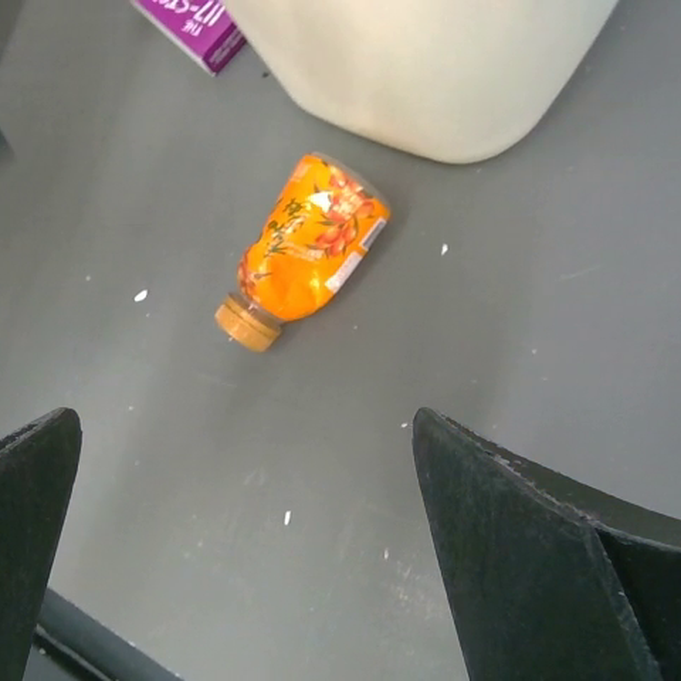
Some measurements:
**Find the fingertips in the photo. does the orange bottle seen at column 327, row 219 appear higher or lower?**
Higher

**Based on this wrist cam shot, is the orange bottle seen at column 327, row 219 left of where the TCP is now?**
No

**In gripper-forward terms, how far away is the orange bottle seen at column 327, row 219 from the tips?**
Approximately 17.0cm

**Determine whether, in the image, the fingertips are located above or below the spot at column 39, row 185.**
Below

